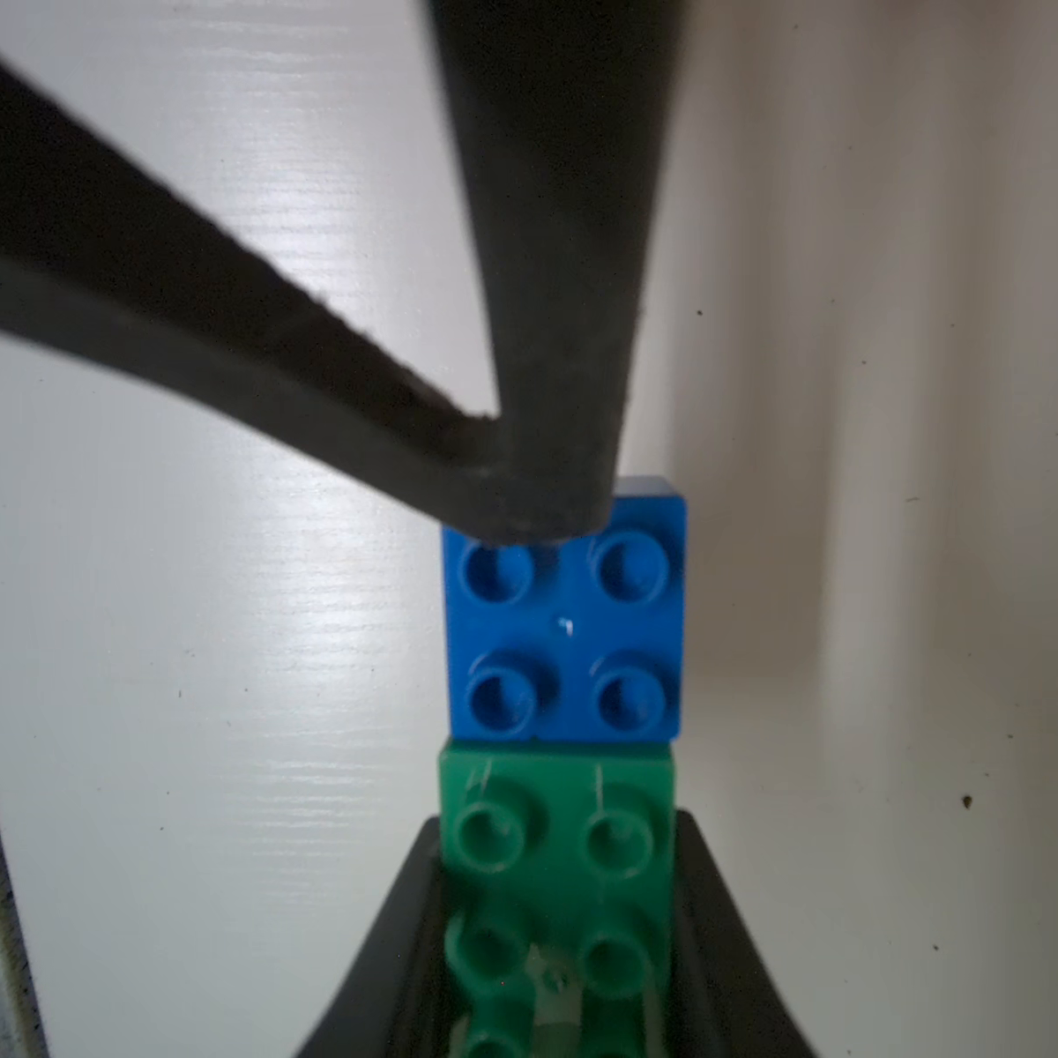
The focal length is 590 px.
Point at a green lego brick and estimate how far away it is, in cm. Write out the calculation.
Pixel: (555, 817)
Edges: (450, 899), (671, 899)
Apparent size = 671 - 450 = 221 px
True size ≈ 3.0 cm
Distance = focal length × true size / apparent size = 590 × 3.0 / 221 = 8.0 cm
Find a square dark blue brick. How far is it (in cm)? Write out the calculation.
Pixel: (561, 619)
Edges: (446, 610), (682, 610)
Apparent size = 682 - 446 = 236 px
True size ≈ 3.1 cm
Distance = focal length × true size / apparent size = 590 × 3.1 / 236 = 7.8 cm
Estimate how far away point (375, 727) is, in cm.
18.7
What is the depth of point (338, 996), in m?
0.07
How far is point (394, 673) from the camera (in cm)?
18.3
